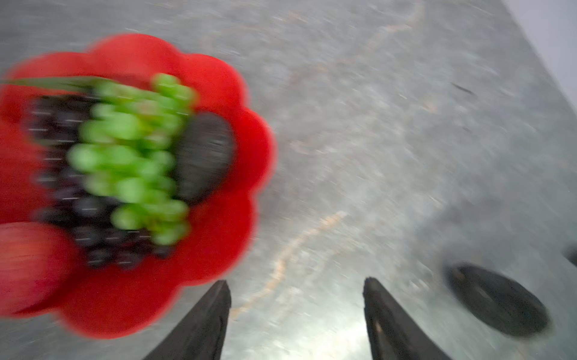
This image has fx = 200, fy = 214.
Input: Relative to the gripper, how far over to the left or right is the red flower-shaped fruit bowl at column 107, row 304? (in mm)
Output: 143 left
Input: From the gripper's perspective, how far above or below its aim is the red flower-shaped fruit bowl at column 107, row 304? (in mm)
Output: 67 down
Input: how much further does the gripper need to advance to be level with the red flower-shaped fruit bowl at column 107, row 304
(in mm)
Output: 40
